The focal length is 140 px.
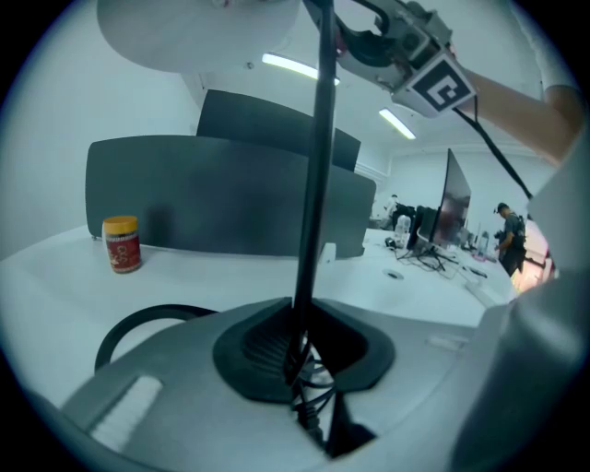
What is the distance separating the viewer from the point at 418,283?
12.45 inches

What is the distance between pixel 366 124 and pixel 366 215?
4.070 meters

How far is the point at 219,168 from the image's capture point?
0.822 ft

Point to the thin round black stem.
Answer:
(319, 166)

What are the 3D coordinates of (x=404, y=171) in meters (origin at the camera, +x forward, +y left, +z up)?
(3.296, -3.197, 1.858)

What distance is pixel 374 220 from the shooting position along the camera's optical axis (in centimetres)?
399.1

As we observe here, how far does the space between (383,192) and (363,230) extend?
4627 millimetres

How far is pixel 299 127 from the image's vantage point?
413 mm

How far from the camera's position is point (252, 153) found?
261mm

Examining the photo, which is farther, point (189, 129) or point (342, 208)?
point (189, 129)

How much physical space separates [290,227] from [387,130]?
4.477 meters

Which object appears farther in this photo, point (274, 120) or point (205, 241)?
point (274, 120)

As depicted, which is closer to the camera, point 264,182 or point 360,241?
point 264,182

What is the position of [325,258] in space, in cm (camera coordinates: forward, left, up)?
(37.7, -8.2, -7.0)

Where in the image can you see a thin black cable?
(318,398)

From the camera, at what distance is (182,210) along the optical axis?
25.0 centimetres

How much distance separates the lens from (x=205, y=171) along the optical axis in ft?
0.797

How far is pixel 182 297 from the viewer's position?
6.52 inches

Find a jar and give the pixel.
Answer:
[123,242]

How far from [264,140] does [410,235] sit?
0.790 metres
